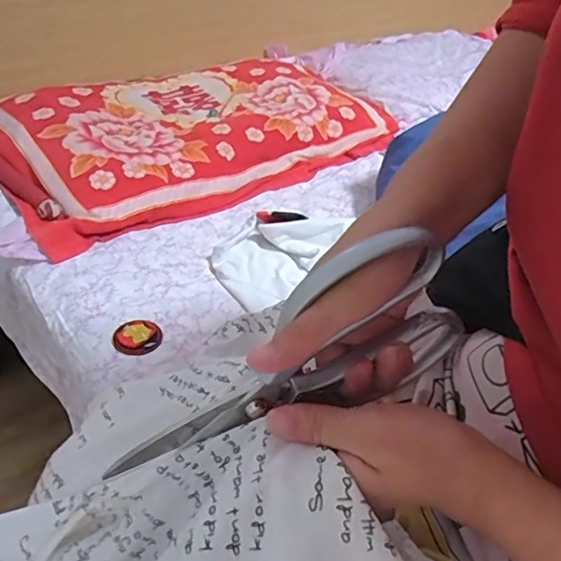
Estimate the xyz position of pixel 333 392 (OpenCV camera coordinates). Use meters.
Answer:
(0.029, 0.061, 0.296)

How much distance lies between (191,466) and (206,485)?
0.015m

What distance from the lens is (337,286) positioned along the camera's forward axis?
0.251 meters

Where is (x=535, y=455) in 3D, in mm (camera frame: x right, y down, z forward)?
(139, 95, 294)

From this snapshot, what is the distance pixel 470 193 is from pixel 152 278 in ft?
1.421

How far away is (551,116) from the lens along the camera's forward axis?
235 millimetres

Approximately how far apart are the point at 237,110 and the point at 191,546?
83.4 cm

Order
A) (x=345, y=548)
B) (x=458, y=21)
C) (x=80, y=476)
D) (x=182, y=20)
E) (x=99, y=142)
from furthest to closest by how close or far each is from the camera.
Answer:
(x=458, y=21)
(x=182, y=20)
(x=99, y=142)
(x=80, y=476)
(x=345, y=548)

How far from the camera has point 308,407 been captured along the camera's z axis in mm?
269

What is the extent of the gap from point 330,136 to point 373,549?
810 mm

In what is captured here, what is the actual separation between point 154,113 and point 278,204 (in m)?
0.277

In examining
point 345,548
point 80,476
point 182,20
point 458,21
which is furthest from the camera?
point 458,21

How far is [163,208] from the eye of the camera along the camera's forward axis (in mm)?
737

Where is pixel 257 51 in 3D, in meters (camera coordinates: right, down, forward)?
(-0.053, -0.529, 1.253)

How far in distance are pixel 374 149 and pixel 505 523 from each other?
0.814 meters

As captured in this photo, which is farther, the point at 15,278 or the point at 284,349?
the point at 15,278

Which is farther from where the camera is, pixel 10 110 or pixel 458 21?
pixel 458 21

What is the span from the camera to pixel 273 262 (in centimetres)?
67.6

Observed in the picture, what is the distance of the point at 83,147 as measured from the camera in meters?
0.757

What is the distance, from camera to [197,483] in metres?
0.292

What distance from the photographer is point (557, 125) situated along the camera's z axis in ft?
0.761

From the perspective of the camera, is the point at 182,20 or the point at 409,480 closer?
the point at 409,480

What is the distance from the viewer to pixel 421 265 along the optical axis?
27.4 centimetres
